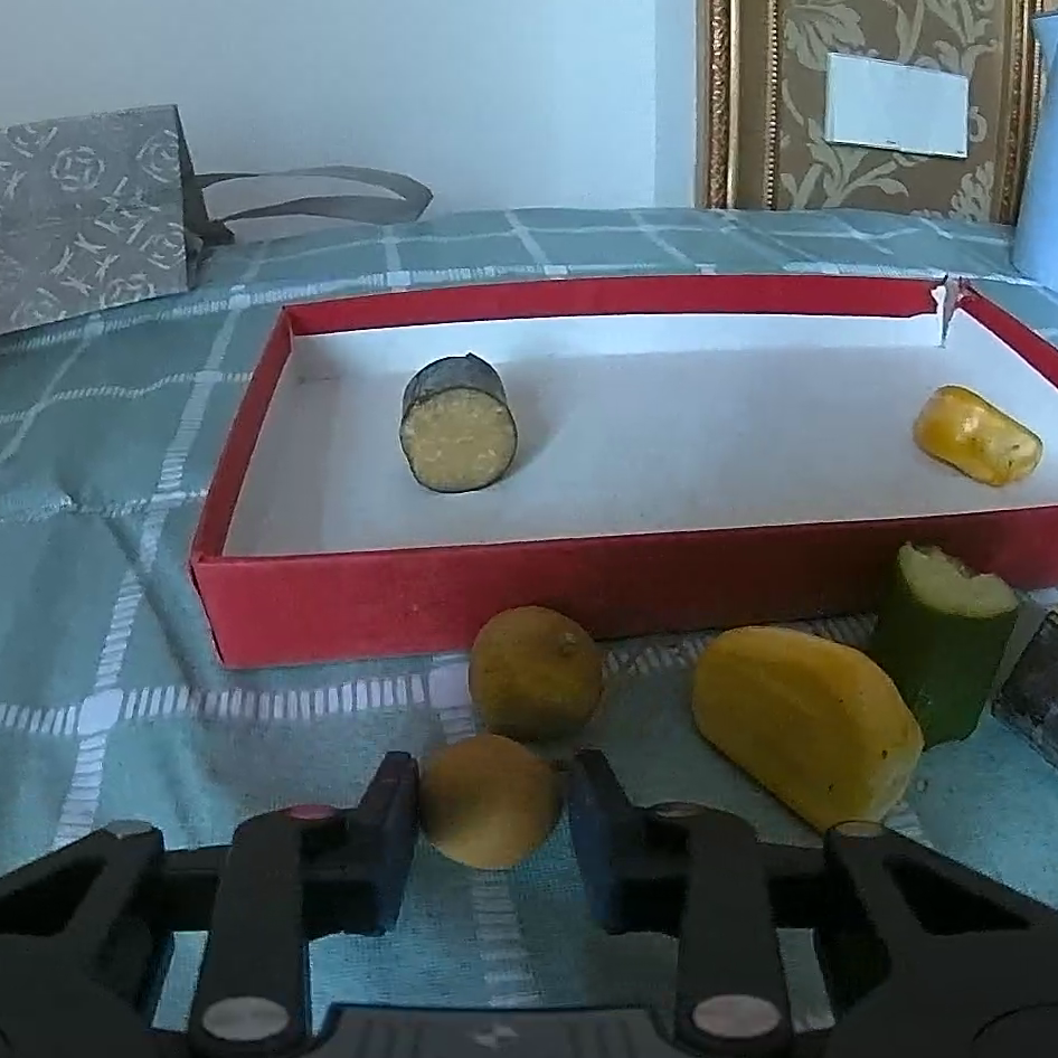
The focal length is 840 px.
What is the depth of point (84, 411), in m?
0.34
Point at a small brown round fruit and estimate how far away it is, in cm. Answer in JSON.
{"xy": [485, 789], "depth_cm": 14.3}
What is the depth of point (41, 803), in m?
0.17
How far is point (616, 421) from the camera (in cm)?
30.4
